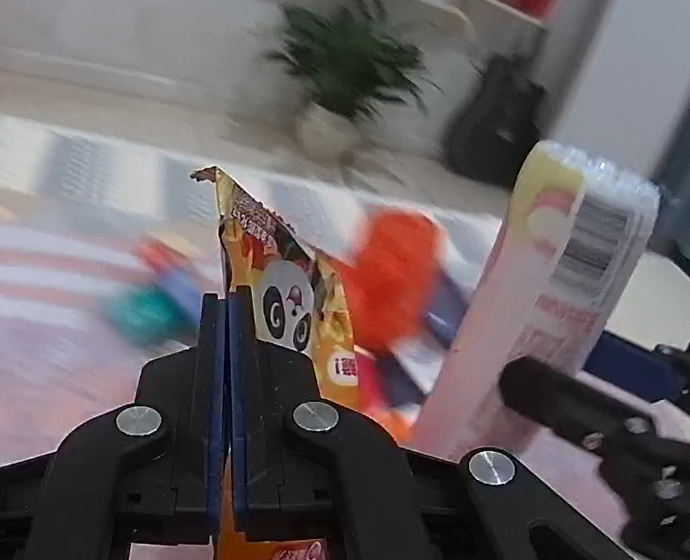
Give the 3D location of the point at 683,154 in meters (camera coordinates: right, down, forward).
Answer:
(1.455, -0.433, 2.018)

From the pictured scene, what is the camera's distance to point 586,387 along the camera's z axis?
0.572ft

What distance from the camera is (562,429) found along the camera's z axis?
167 mm

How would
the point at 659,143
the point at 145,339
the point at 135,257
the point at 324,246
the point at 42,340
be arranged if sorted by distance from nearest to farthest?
the point at 42,340, the point at 145,339, the point at 135,257, the point at 324,246, the point at 659,143

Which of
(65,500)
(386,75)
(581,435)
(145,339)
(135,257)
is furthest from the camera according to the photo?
(386,75)

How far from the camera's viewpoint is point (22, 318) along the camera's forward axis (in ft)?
1.094

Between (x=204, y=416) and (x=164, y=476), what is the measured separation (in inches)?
0.56

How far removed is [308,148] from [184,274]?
4.648 ft

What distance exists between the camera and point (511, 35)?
2.019 meters

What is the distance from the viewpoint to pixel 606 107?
192.7 centimetres

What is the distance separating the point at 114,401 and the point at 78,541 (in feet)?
0.958

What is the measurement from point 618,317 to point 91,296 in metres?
0.696

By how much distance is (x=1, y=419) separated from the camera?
27.3 cm

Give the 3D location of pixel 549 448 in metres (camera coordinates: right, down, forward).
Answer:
(0.187, 0.155, 0.466)

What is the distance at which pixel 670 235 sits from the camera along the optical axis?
7.111 ft

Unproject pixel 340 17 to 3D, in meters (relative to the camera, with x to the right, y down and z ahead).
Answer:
(0.007, -0.801, 1.602)

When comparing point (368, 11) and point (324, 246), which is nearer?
point (324, 246)

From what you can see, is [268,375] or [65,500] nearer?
[65,500]

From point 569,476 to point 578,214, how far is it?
14.24 inches

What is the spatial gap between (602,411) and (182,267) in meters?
0.295

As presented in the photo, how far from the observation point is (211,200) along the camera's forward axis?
1.863 ft

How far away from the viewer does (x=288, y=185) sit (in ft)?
2.191
